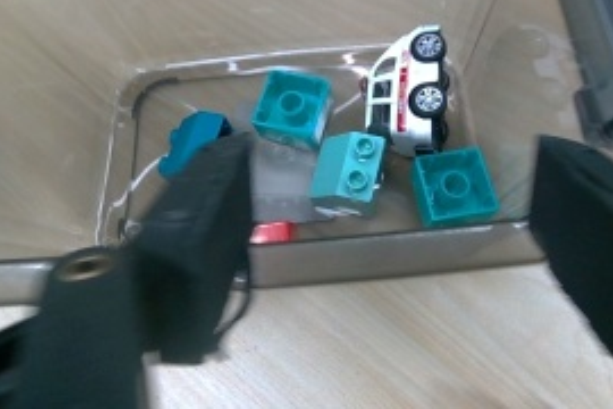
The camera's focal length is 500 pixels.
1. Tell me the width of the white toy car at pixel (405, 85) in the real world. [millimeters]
Just about 38 mm.
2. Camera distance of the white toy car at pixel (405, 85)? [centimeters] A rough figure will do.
Somewhere near 23 cm.
